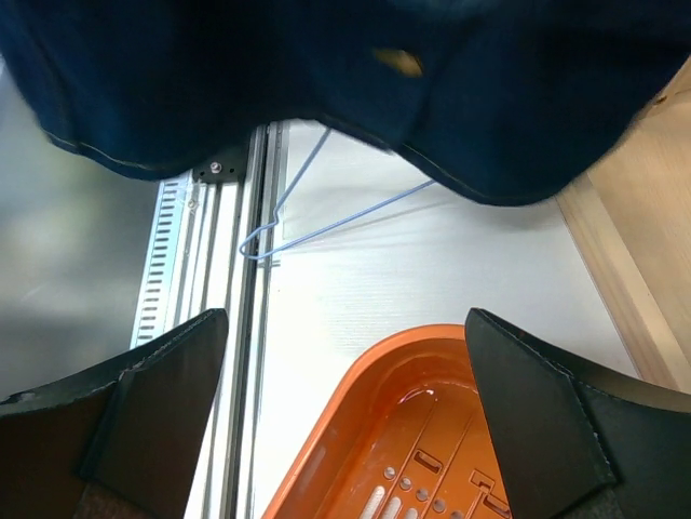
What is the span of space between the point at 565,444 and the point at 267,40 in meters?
0.223

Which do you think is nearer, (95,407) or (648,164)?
(95,407)

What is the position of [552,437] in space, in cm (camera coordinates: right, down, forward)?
(4.2, 3.6, 8.7)

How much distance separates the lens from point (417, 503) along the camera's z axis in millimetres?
355

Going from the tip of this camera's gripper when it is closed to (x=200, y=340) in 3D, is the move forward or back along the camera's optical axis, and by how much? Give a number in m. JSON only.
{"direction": "back", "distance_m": 0.025}

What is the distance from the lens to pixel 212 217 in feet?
1.677

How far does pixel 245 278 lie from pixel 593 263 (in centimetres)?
35.6

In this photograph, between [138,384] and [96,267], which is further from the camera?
[96,267]

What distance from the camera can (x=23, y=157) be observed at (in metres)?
0.609

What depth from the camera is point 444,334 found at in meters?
0.252

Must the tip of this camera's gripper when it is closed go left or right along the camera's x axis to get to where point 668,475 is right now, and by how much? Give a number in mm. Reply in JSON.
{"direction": "right", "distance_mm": 45}

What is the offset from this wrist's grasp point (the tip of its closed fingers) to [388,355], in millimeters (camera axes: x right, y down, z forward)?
(25, 36, 110)

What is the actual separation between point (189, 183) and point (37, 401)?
0.504 meters

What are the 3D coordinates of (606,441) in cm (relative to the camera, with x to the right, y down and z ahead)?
(4.2, 2.9, 6.9)

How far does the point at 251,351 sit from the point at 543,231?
0.328 metres

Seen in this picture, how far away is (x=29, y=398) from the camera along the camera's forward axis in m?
0.075

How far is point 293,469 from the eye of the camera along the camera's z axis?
244 mm

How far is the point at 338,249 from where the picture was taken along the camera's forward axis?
468 millimetres

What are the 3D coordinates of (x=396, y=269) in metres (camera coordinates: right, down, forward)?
(0.049, 0.006, 0.447)

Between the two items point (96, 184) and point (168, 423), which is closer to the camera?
point (168, 423)

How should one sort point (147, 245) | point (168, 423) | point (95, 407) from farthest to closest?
point (147, 245)
point (168, 423)
point (95, 407)

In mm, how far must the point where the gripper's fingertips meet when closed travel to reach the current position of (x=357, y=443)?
241

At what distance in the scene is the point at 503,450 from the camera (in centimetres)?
11.5

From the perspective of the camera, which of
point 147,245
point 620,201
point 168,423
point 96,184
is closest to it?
point 168,423

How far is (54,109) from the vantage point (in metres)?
0.222

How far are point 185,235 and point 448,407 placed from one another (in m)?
0.355

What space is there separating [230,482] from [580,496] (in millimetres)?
397
